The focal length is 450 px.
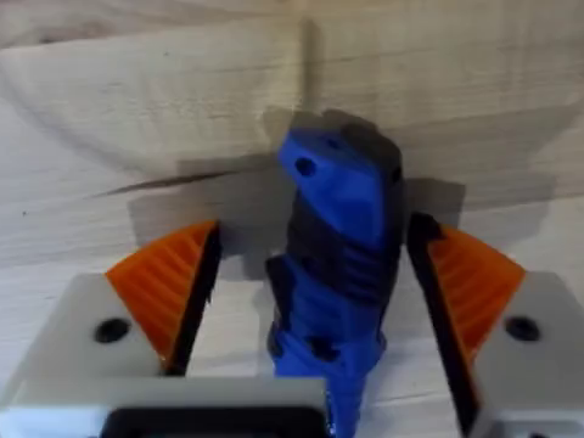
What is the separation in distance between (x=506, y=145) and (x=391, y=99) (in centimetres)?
5.5

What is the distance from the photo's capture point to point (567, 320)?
113mm

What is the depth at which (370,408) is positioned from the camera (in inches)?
11.11

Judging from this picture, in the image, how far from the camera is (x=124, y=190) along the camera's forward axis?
183 millimetres

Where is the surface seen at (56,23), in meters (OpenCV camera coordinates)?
(-0.076, -0.064, 0.146)

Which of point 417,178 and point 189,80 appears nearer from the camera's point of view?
point 189,80

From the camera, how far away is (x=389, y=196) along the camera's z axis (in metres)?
0.164

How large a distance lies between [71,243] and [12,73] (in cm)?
7.4

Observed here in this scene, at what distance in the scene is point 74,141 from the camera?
17.0 centimetres

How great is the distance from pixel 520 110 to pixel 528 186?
0.125 feet

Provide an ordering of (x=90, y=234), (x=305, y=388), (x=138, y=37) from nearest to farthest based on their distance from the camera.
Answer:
1. (x=305, y=388)
2. (x=138, y=37)
3. (x=90, y=234)

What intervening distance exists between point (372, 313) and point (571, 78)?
121 mm

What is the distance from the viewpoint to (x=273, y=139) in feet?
0.568

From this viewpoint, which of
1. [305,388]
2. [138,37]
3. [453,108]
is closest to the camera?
[305,388]

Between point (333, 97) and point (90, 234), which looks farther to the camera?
point (90, 234)

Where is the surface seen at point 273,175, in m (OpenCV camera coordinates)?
(-0.008, -0.018, 0.182)

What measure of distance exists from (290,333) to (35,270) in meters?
0.118

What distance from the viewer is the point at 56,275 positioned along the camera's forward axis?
0.677 feet

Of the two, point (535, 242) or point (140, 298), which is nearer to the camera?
point (140, 298)

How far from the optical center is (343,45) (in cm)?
15.4

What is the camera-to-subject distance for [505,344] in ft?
0.354

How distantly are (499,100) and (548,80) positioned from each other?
19mm

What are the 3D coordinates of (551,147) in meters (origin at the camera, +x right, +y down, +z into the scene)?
(0.109, -0.030, 0.182)
